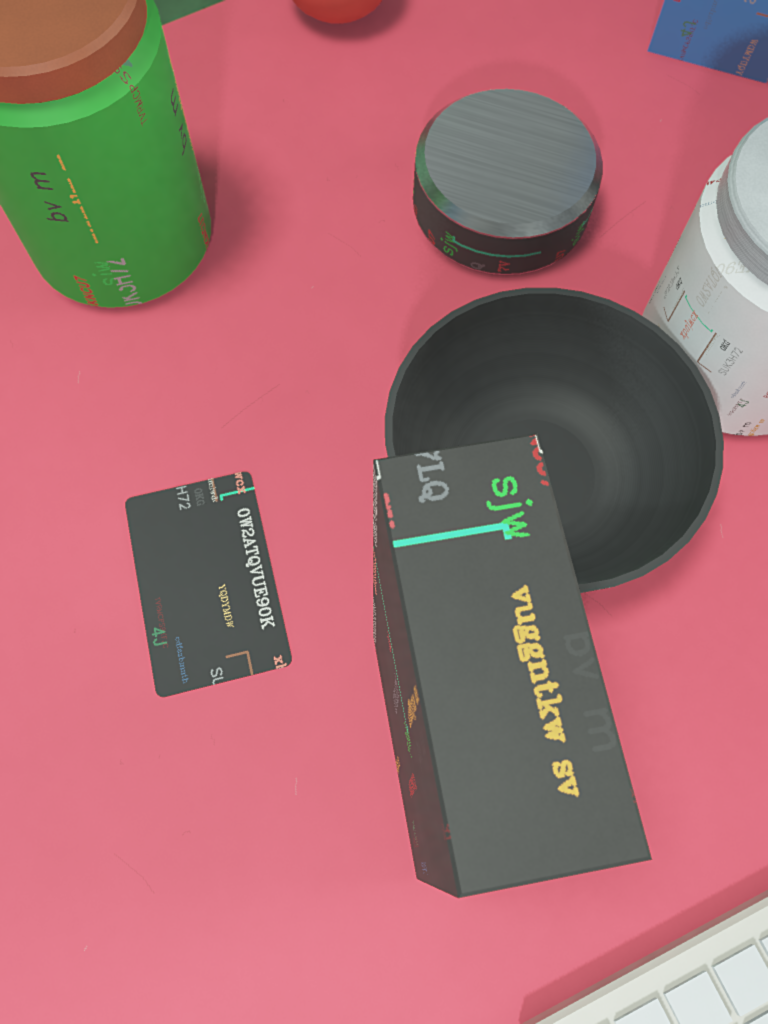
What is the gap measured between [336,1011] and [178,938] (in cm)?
6.1

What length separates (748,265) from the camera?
0.305 meters

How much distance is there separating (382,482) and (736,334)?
19.5 centimetres

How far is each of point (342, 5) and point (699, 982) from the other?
1.488 ft

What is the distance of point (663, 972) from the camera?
0.299 meters

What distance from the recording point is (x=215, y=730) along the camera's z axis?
1.114ft

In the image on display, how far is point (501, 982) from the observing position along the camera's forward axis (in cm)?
31.0

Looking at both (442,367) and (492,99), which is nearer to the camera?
(442,367)

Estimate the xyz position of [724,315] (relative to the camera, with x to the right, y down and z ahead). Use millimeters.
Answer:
(124, -72, 325)

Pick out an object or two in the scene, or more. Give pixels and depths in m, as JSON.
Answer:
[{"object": "card", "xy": [206, 584], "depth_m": 0.360}, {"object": "box", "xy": [493, 675], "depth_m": 0.178}]

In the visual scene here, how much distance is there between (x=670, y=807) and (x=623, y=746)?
2.7 centimetres

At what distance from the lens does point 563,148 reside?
0.400 metres

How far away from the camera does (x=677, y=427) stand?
1.178 ft

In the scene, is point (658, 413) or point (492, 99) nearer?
point (658, 413)

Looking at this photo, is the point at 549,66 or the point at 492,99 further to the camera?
the point at 549,66

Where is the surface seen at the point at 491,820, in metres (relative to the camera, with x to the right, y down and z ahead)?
(0.020, 0.058, 0.168)

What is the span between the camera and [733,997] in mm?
294

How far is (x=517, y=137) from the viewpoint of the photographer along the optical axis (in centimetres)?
40.2
